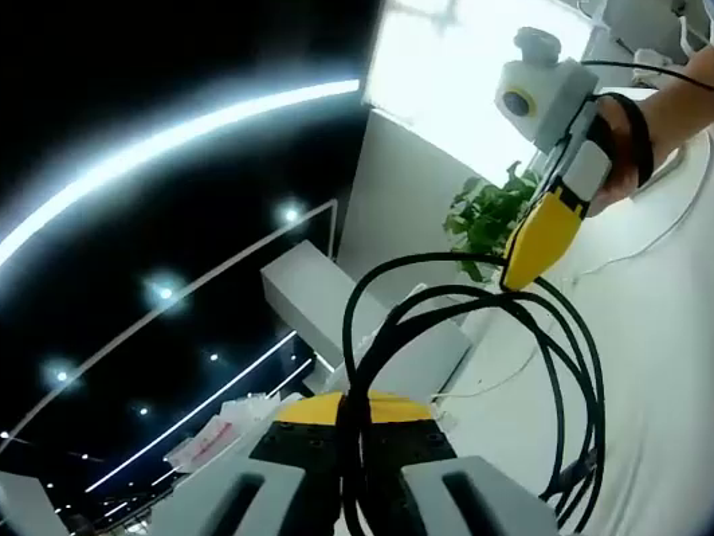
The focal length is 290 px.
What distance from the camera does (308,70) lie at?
82.45 inches

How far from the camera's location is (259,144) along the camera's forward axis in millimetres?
2346

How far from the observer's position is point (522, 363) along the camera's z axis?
36.7 cm

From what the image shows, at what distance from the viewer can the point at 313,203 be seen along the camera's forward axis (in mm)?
3489

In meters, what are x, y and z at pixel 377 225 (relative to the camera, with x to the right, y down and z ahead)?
(0.278, -0.572, 3.750)

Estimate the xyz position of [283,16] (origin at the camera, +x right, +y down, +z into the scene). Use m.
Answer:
(-0.583, -1.983, 1.529)

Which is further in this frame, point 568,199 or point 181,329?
point 181,329

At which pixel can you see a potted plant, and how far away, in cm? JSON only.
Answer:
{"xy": [485, 216], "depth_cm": 78.7}

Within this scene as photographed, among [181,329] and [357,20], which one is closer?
[357,20]

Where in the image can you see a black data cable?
[568, 371]

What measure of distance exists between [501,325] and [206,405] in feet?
17.83

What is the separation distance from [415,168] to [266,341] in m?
3.82

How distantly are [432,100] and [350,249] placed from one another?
2.71 meters

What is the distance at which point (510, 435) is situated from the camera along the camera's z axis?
0.25 metres

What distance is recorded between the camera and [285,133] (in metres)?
2.46

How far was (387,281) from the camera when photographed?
13.776 feet

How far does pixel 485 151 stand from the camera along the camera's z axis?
2.22 metres

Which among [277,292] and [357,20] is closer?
[357,20]

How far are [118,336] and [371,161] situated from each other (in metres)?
3.43
